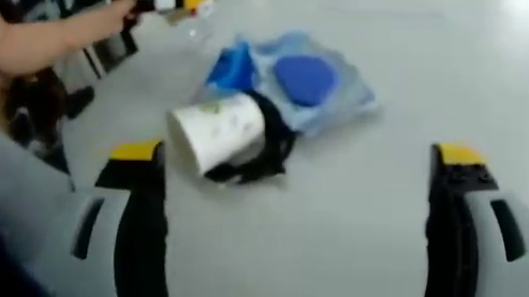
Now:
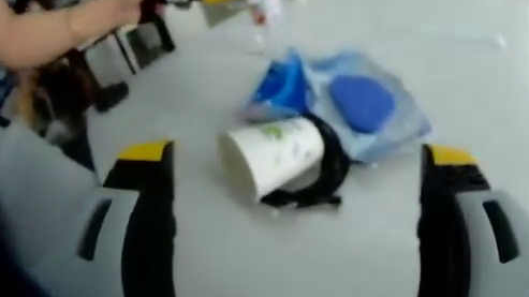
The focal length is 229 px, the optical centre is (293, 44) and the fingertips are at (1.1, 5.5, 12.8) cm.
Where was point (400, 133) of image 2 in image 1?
[342, 104]
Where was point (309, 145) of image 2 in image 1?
[249, 119]
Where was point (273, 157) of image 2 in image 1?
[211, 130]
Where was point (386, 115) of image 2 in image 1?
[327, 88]
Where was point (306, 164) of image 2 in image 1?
[248, 138]
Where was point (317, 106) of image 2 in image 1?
[261, 86]
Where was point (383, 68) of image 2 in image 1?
[325, 45]
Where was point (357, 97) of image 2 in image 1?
[299, 74]
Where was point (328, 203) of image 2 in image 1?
[274, 175]
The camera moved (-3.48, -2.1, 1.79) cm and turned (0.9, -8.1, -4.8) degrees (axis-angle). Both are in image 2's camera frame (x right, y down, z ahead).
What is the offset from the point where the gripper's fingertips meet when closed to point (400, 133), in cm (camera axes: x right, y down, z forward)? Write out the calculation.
In image 1: (342, 104)
Lens distortion: too large to triangulate
Estimated depth ≈ 21.7 cm
Right of the camera ≈ 11.8 cm
Down from the camera ≈ 9.7 cm
Offset = (right, down, depth) − fingertips = (11.8, 9.7, 21.7) − (1.1, 5.5, 12.8) = (10.7, 4.2, 8.9) cm
Would the fingertips close on that exact spot? no
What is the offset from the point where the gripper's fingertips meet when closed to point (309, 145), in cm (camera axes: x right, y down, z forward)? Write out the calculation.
In image 1: (249, 119)
Lens distortion: too large to triangulate
Estimated depth ≈ 19.5 cm
Right of the camera ≈ 1.5 cm
Down from the camera ≈ 9.2 cm
Offset = (right, down, depth) − fingertips = (1.5, 9.2, 19.5) − (1.1, 5.5, 12.8) = (0.4, 3.7, 6.7) cm
Would the fingertips close on that exact spot? no
